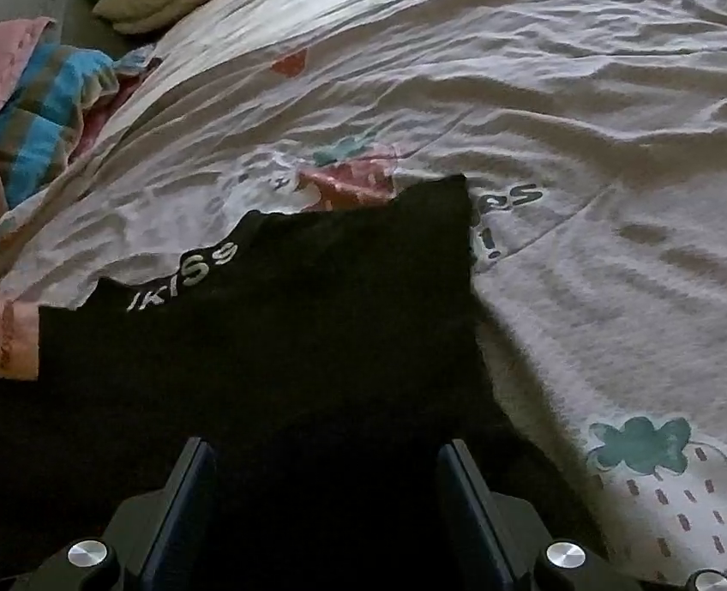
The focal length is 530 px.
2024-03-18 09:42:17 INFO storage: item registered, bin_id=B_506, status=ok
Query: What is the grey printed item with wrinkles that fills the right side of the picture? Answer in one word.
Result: Sheet
Query: What is the distance between the bed sheet at [717, 102] and the striped blue blanket at [57, 102], measured point to point?
Result: Somewhere around 90.2 centimetres.
Query: What's the depth to the black sweatshirt at [297, 342]?
Result: About 24.4 centimetres from the camera.
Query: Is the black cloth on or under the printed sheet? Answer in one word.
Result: On
Query: The spot at pixel [592, 212] is how far from the camera?
Result: Its depth is about 23.0 centimetres.
Query: which one closer to camera, the bed sheet at [717, 102] or the striped blue blanket at [57, 102]?
Result: The bed sheet is closer.
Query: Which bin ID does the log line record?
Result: B_506
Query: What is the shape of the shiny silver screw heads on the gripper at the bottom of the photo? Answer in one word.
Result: Round
